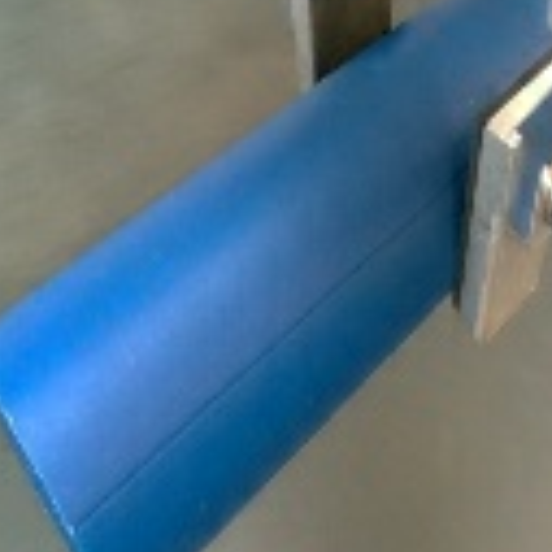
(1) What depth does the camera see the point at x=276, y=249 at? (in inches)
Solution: That's 4.5 in.
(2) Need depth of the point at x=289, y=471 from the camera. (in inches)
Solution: The camera is 12.7 in from the point at x=289, y=471.
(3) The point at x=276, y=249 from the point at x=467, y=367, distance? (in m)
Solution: About 0.250 m.
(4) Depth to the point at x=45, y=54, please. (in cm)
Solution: The point at x=45, y=54 sits about 35.4 cm away.
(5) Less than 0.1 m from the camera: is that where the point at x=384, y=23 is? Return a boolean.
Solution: False
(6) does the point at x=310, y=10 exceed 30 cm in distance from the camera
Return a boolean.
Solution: False
